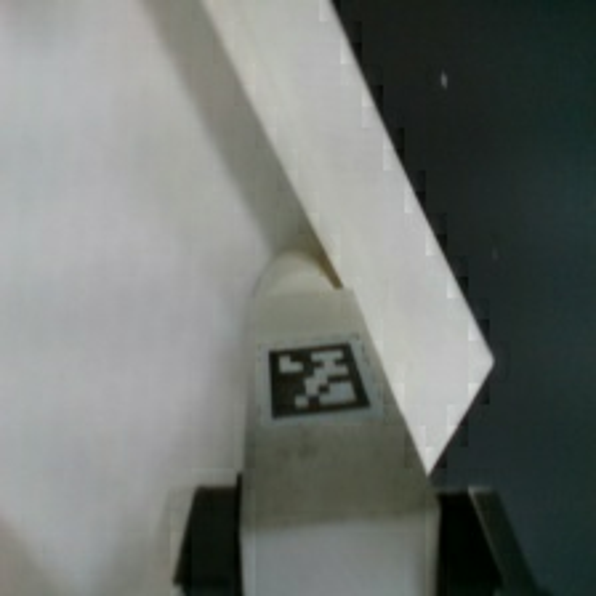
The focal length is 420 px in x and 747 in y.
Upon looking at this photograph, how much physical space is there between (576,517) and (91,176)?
0.684ft

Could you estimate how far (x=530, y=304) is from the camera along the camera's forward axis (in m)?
0.168

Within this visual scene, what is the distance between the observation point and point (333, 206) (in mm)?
126

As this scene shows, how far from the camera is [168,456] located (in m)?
0.156

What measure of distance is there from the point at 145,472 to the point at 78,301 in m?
0.042

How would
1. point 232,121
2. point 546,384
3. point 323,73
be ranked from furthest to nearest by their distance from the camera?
point 546,384
point 232,121
point 323,73

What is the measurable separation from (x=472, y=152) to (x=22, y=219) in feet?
0.523

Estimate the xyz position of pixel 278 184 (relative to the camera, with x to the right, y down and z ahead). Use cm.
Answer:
(-0.9, -2.2, 14.8)

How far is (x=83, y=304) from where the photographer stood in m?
0.147

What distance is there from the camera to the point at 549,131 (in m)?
0.160

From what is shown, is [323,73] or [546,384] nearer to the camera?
[323,73]

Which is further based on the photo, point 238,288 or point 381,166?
point 238,288

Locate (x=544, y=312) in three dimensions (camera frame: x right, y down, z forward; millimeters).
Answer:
(97, 4, 169)

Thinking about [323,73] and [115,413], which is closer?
[323,73]

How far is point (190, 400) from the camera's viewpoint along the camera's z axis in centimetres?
15.5

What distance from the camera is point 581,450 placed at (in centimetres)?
17.9

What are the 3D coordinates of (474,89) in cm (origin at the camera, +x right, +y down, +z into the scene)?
(6.4, -4.2, 15.5)

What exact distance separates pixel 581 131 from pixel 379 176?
0.304 feet

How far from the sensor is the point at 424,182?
157mm

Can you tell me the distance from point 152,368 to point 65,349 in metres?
0.030

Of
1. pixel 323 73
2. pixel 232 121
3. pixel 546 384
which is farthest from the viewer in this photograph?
pixel 546 384

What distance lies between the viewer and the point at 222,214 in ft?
0.485
